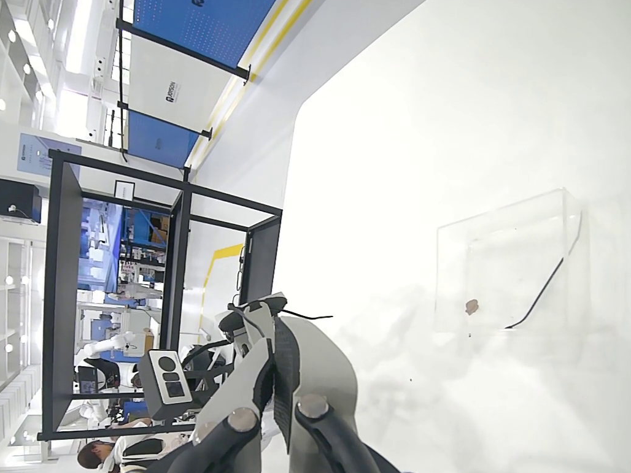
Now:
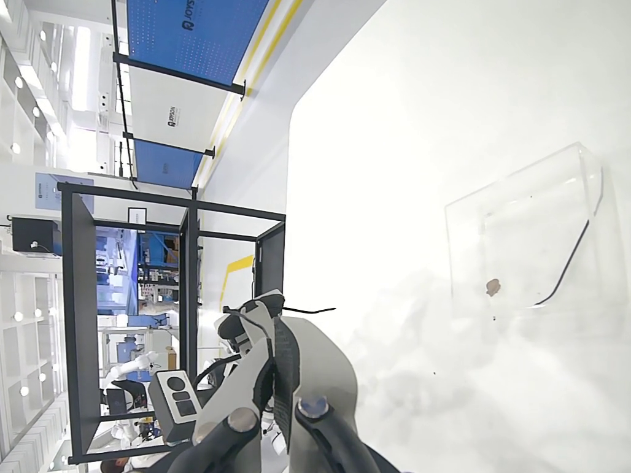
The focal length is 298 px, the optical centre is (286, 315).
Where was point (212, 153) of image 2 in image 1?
[209, 134]
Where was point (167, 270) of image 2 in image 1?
[151, 250]
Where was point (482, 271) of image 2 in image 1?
[464, 291]
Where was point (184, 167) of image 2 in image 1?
[178, 145]
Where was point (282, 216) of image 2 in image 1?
[278, 211]
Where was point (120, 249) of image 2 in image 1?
[103, 222]
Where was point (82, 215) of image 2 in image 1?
[71, 186]
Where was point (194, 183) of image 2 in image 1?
[187, 163]
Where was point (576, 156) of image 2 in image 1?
[560, 199]
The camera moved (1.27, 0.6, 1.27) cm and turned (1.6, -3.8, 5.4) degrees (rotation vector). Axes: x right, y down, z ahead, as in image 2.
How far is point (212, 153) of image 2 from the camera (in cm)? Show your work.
Match in image 1: (209, 134)
Lens distortion: too large to triangulate
Estimated depth ≈ 411.5 cm
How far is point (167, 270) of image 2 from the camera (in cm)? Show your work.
Match in image 1: (151, 250)
Lens distortion: small
With the camera's turn undone = (151, 250) rotated by (-1.6, 3.8, -5.4) degrees = (170, 272)
Parallax in x = 170 - 167 = 3 px, too small to triangulate
Estimated depth ≈ 442.4 cm
